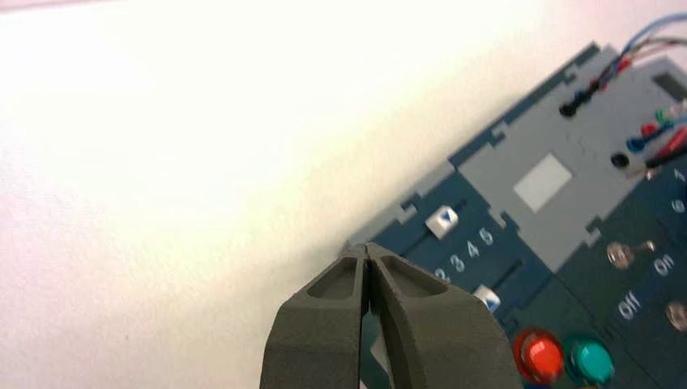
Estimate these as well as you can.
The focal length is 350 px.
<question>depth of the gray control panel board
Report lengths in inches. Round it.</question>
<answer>10 inches</answer>
